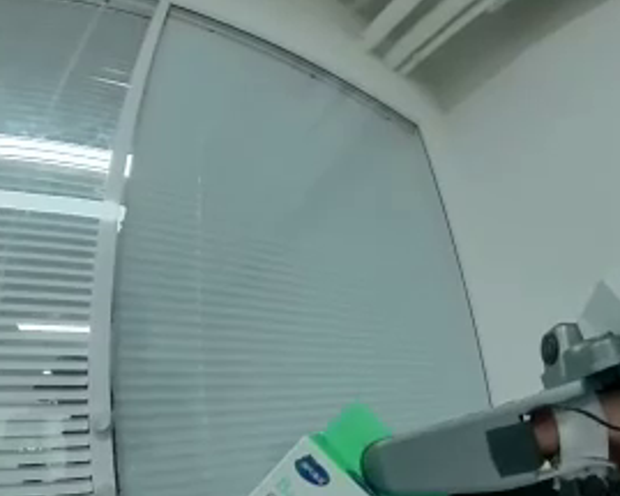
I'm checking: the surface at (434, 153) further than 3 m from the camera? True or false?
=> False
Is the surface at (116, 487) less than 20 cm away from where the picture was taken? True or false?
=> False
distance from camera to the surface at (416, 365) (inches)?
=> 34.4 in
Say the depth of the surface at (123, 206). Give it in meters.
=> 0.660 m
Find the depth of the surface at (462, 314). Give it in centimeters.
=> 112.4 cm
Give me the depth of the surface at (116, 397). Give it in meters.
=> 0.478 m
